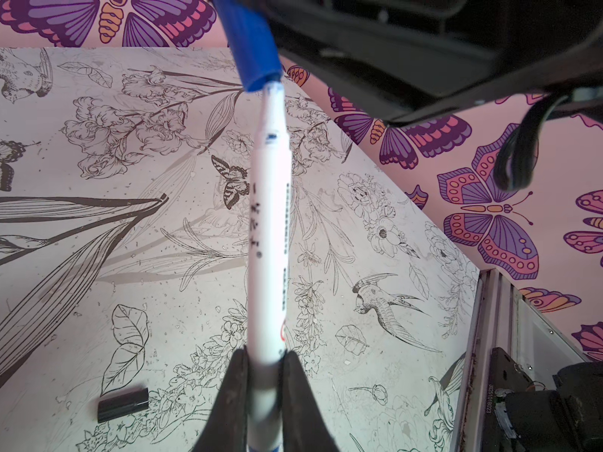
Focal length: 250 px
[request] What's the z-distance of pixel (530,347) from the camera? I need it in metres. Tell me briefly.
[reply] Pixel (530,347) lies at roughly 0.530 metres from the camera.
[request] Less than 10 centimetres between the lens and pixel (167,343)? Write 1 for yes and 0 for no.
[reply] 0
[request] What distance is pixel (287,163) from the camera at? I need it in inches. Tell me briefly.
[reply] Pixel (287,163) sits 3.0 inches from the camera.
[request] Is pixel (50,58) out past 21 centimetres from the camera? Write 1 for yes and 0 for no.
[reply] 1
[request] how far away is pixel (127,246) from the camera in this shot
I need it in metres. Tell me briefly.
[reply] The camera is separated from pixel (127,246) by 0.239 metres.
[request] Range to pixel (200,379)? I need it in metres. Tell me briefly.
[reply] Pixel (200,379) sits 0.221 metres from the camera.
